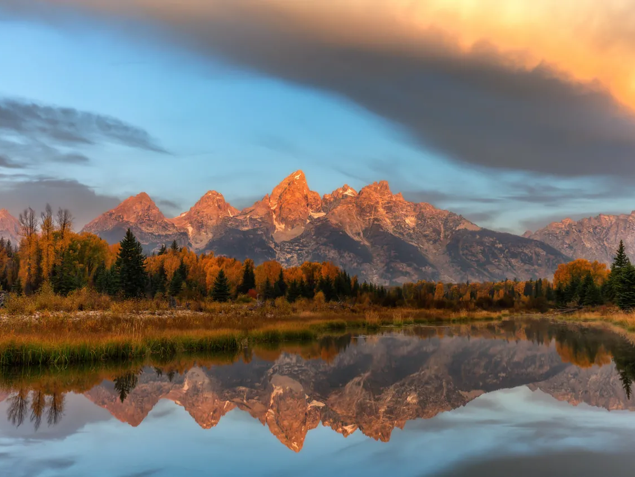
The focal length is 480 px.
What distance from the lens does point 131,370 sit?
808 inches

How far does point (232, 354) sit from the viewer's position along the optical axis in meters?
27.3

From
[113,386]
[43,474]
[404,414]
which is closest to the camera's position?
[43,474]

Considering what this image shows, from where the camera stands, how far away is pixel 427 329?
171 ft

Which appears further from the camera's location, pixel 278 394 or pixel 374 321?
pixel 374 321

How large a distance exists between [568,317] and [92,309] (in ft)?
234

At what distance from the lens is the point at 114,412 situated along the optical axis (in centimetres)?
1360

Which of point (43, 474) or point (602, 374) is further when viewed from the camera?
point (602, 374)

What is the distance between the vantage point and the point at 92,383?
17339 millimetres

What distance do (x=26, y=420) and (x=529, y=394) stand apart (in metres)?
16.1

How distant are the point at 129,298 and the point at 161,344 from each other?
37875 mm

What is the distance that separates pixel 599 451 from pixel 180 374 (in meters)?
15.2

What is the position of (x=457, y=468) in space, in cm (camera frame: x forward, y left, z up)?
(922, -266, -438)

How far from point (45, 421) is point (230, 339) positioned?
1726 cm

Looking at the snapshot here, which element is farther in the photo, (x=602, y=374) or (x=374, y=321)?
(x=374, y=321)

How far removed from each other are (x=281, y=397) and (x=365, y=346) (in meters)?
17.9

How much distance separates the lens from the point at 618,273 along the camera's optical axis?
8001cm

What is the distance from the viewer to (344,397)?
1648 cm

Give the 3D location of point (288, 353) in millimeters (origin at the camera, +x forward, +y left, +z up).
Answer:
(28373, 1690, -6784)

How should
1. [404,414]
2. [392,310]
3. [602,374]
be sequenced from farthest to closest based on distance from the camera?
1. [392,310]
2. [602,374]
3. [404,414]

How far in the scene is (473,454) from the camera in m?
10.2

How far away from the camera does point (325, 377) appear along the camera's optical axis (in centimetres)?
2049

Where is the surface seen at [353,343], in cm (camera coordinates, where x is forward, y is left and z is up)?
(3550, -267, -773)
